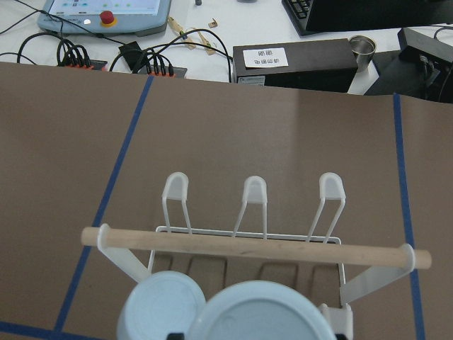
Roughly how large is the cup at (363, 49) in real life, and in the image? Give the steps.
True span ≈ 5.8 cm
Opposite edges: (360, 35), (368, 64)
Span in pixels = √((368 − 360)² + (64 − 35)²) = 30 px
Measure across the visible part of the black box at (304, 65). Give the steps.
True span ≈ 22.8 cm
Opposite edges: (233, 65), (357, 65)
Span in pixels = 357 − 233 = 124 px
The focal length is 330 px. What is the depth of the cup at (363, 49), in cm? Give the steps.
Distance from the camera = focal length × true span / span in pixels = 330 × 5.8 / 30 = 63.8 cm
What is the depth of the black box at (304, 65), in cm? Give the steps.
Distance from the camera = focal length × true span / span in pixels = 330 × 22.8 / 124 = 60.7 cm
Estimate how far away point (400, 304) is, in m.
0.37
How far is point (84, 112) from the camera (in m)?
0.52
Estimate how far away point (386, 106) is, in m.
0.51
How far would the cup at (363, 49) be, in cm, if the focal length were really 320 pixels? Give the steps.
Distance from the camera = focal length × true span / span in pixels = 320 × 5.8 / 30 = 61.9 cm
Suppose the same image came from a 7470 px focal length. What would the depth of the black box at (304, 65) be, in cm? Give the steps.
Distance from the camera = focal length × true span / span in pixels = 7470 × 22.8 / 124 = 1373.5 cm
